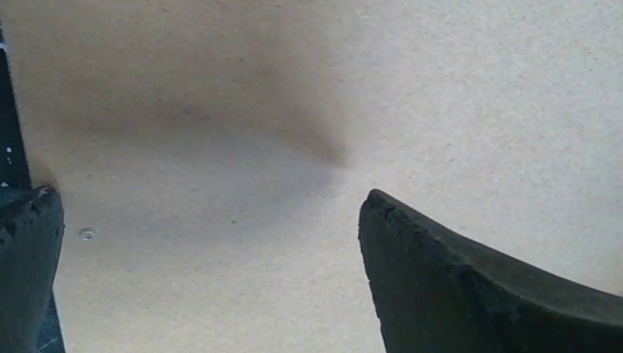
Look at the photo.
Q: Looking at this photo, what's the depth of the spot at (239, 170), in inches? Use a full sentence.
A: The image puts the spot at (239, 170) at a depth of 6.1 inches.
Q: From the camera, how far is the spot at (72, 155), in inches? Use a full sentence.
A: The spot at (72, 155) lies at roughly 5.4 inches from the camera.
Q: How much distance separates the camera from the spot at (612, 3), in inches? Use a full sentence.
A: From the viewpoint of this photo, the spot at (612, 3) is 5.9 inches away.
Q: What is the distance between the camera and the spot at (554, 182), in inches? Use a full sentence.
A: Seen from the camera, the spot at (554, 182) lies at a depth of 7.6 inches.
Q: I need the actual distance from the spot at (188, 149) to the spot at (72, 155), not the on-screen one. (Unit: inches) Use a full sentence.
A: The 3D distance between the spot at (188, 149) and the spot at (72, 155) comes to 1.2 inches.
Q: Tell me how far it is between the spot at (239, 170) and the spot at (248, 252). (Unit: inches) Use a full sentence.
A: In the real scene, the spot at (239, 170) and the spot at (248, 252) are separated by 1.4 inches, point to point.
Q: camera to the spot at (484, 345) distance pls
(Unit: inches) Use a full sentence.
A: From the viewpoint of this photo, the spot at (484, 345) is 3.5 inches away.
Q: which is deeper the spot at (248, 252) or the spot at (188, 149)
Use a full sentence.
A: Of the spot at (248, 252) and the spot at (188, 149), the more distant from the viewpoint is the spot at (248, 252).
